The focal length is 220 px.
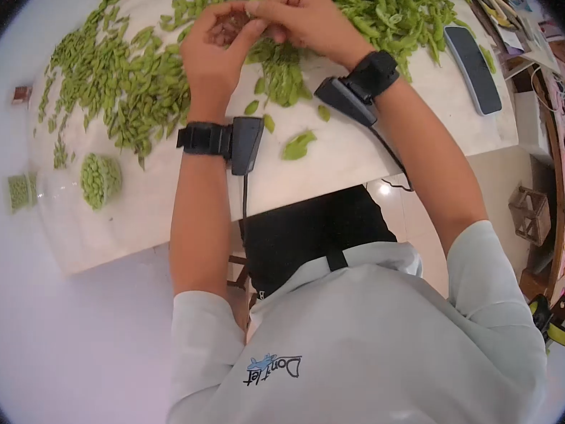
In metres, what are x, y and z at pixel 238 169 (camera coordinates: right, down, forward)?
(-0.051, -0.050, 0.253)

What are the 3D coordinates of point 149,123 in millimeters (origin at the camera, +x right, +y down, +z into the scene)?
(-203, -137, 274)

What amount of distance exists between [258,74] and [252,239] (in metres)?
0.29

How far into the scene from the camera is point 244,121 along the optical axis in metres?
0.25

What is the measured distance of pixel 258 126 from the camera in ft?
0.82

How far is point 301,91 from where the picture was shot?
24.3 cm

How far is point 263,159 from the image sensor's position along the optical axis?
276 millimetres

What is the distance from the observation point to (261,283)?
41.0 cm

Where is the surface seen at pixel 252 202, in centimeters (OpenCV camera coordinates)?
(-4.1, -1.3, 29.9)

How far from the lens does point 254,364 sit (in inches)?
8.13

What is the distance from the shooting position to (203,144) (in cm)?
22.6

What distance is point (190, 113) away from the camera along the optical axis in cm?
21.3

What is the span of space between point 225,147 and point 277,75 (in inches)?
4.49

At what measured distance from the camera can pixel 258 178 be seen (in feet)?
0.94
